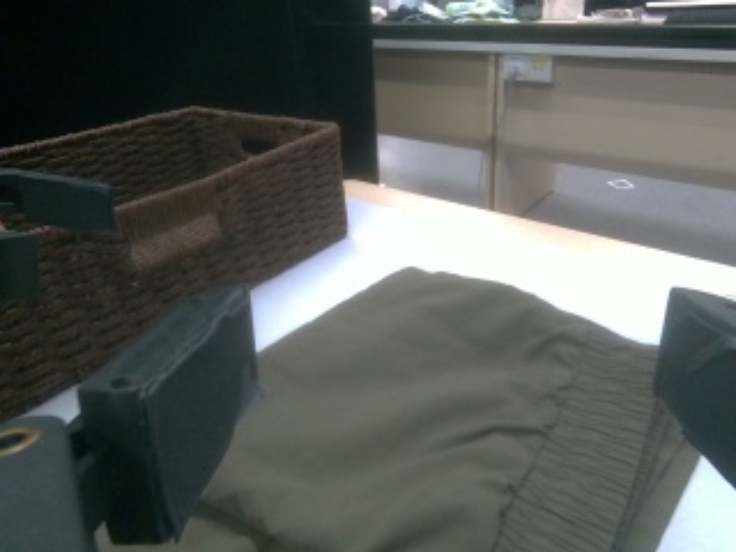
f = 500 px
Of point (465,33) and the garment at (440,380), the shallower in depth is the garment at (440,380).
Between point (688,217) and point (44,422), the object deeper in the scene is point (688,217).
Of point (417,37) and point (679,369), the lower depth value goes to point (679,369).
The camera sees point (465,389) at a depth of 31 cm.
